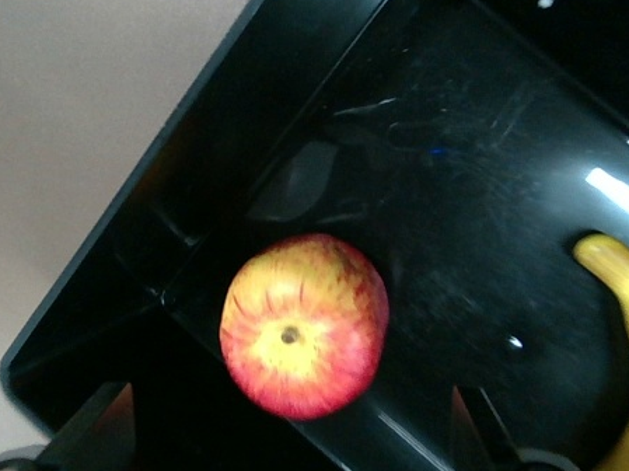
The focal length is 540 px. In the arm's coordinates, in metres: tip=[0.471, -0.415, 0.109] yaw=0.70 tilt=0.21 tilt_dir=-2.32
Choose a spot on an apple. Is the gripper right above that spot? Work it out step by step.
Apple: at (306, 324)
Going straight down, the gripper lands at: (321, 362)
Offset right in the picture ≈ -0.005 m
Offset up in the picture ≈ 0.014 m
Picture right, in the arm's axes = (cos(yaw), sin(yaw)) = (cos(0.70), sin(0.70)) = (0.765, 0.644)
Picture up, in the arm's axes = (-sin(yaw), cos(yaw)) = (-0.644, 0.765)
Move = offset right * picture right + offset up * picture up = -0.005 * (0.765, 0.644) + 0.014 * (-0.644, 0.765) = (-0.013, 0.007) m
Goal = tip + move = (0.471, -0.415) + (-0.013, 0.007) = (0.458, -0.408) m
Distance to move = sqrt((-0.013)^2 + 0.007^2) = 0.015 m
Lined up (within 0.02 m)? 0.015 < 0.02, so yes
